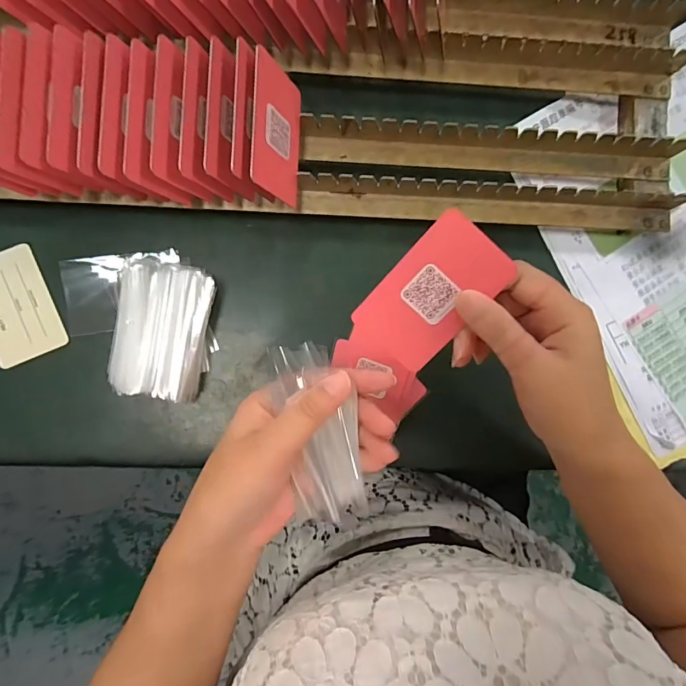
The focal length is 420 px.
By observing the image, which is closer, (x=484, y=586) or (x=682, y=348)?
(x=484, y=586)

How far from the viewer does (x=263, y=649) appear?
0.750 feet

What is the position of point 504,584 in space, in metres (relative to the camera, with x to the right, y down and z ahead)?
(0.093, 0.139, 0.245)

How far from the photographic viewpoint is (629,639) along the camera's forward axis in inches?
8.31

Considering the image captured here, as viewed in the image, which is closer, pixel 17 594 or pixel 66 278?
pixel 66 278

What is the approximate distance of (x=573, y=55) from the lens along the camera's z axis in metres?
0.326

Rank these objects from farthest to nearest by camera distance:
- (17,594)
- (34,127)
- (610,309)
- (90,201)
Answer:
(17,594)
(610,309)
(90,201)
(34,127)

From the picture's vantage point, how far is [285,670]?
209 mm

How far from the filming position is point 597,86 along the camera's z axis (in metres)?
0.340

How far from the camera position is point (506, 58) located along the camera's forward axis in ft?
1.068

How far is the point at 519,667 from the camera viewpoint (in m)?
0.211

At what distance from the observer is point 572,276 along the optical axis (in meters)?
0.356

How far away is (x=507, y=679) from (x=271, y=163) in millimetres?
316

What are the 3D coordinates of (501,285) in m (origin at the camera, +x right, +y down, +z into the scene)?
(0.089, -0.032, 0.240)

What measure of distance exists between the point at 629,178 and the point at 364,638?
0.378 m

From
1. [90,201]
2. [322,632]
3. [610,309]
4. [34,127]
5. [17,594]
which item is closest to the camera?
[322,632]

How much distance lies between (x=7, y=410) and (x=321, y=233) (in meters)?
0.276

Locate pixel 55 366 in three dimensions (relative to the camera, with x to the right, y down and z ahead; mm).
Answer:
(-222, 18, 327)

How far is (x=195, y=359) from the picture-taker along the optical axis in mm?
320

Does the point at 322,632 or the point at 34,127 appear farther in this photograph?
the point at 34,127

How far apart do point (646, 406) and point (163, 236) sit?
41.9cm

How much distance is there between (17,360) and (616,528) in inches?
17.45

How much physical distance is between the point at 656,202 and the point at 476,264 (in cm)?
19.5
